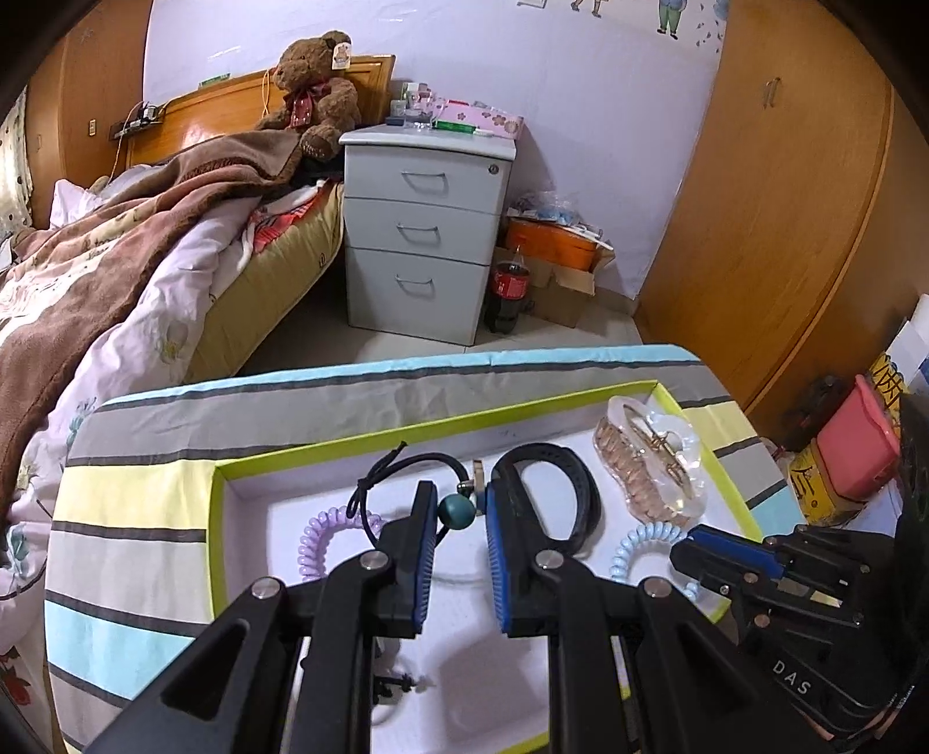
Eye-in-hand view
the green bead at <456, 511> physical width: 1.3 centimetres
